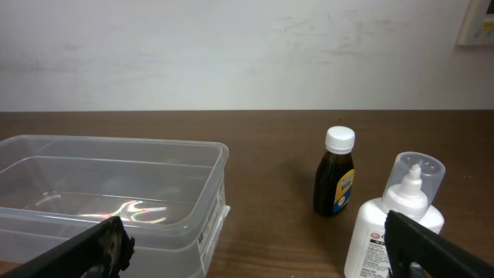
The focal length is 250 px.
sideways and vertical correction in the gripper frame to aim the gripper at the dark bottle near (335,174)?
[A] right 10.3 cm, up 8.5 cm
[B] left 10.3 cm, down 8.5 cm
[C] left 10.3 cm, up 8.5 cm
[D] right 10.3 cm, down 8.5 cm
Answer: [D] right 10.3 cm, down 8.5 cm
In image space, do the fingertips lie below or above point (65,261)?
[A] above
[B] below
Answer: [A] above
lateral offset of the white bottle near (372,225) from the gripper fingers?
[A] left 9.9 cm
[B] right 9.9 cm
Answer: [B] right 9.9 cm
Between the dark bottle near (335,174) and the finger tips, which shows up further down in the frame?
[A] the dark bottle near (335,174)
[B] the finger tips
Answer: [B] the finger tips
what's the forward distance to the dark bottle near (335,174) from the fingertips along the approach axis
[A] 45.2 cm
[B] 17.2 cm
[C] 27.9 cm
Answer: [B] 17.2 cm
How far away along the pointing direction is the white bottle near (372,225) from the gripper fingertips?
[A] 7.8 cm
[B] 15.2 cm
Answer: [A] 7.8 cm
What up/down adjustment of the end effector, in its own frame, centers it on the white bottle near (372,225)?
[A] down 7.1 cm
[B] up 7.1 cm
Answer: [A] down 7.1 cm
